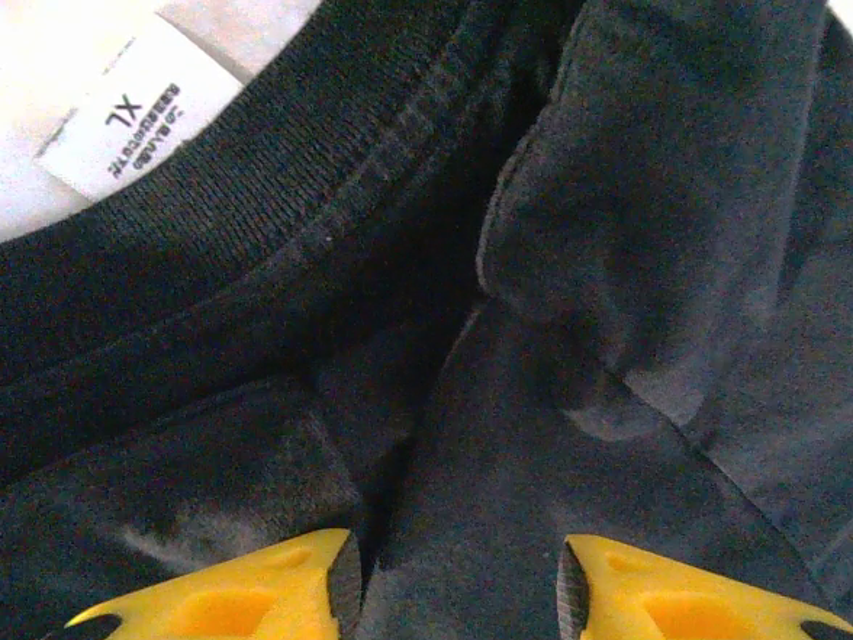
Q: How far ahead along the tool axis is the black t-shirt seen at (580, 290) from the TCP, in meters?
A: 0.038 m
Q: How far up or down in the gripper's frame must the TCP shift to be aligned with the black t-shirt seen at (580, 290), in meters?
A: Up by 0.033 m
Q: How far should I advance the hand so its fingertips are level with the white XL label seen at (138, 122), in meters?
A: 0.031 m
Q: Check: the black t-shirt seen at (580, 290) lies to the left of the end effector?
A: No
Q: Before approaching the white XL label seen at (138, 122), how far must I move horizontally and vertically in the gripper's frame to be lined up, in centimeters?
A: Left by 5.3 cm / up by 6.5 cm
